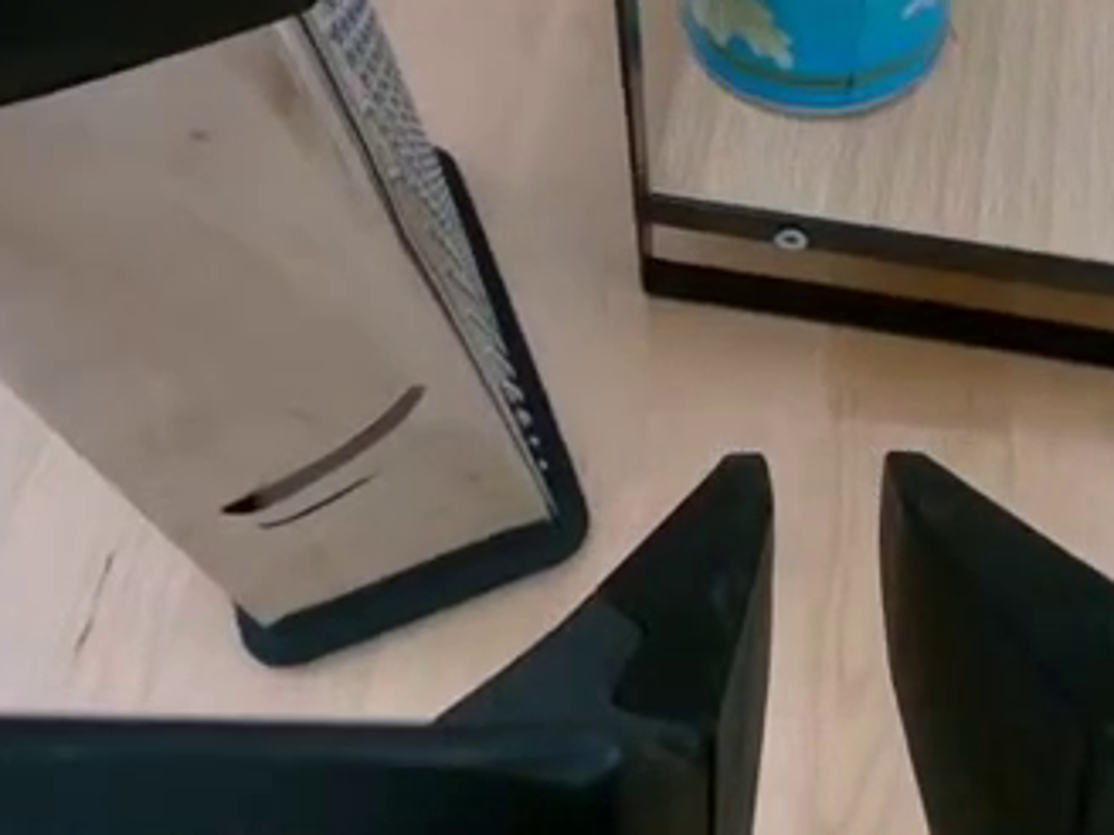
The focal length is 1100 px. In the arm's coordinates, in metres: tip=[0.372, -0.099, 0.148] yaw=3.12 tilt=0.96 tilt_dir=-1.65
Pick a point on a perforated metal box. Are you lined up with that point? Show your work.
Perforated metal box: at (130, 191)
Where the gripper would land if it went straight down: (710, 796)
Gap right in the image ≈ -0.073 m
Gap up in the image ≈ 0.029 m
Image right, in the arm's axes = (cos(yaw), sin(yaw)) = (cos(3.12), sin(3.12)) = (-1.000, 0.022)
Image up, in the arm's axes = (-sin(yaw), cos(yaw)) = (-0.022, -1.000)
Move = gap right × image right + gap up × image up = -0.073 × (-1.000, 0.022) + 0.029 × (-0.022, -1.000) = (0.072, -0.031) m
New position = tip + move = (0.372, -0.099) + (0.072, -0.031) = (0.444, -0.130) m
Distance to move = √(0.072² + (-0.031)²) = 0.078 m
Lined up (within 0.02 m)? 0.078 ≥ 0.02, so no
